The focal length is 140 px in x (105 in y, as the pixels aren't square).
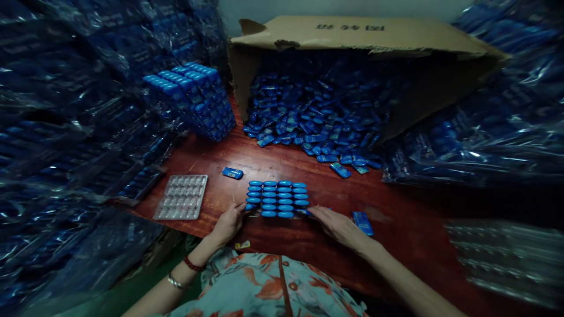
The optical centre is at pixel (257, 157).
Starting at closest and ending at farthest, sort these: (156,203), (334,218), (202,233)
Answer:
(334,218), (202,233), (156,203)

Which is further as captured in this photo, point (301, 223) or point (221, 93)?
point (221, 93)

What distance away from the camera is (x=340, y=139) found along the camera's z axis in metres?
0.483

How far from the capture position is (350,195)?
0.421 metres

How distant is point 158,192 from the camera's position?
0.447 metres

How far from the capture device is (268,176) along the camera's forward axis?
0.467 m

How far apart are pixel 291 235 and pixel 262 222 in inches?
3.37

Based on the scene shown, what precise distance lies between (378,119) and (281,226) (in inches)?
20.54

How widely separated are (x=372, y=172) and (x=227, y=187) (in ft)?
1.620

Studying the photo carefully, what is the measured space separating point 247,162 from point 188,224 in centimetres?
29.8

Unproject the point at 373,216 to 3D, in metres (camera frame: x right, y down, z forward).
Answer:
(0.321, 0.218, 0.385)

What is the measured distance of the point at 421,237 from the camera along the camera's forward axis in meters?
0.356

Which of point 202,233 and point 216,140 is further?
point 216,140

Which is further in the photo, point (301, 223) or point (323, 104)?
point (323, 104)

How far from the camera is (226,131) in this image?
569mm

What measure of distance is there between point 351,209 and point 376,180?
0.518 ft

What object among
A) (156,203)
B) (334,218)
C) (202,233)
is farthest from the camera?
(156,203)

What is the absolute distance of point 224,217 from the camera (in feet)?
1.086

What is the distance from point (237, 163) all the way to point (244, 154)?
50 mm

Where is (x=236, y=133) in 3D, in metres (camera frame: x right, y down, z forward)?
(-0.095, -0.135, 0.599)

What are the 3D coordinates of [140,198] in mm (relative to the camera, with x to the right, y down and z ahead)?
(-368, 169, 434)

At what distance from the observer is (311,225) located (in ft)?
1.230

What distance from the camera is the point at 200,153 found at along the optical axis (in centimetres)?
54.0
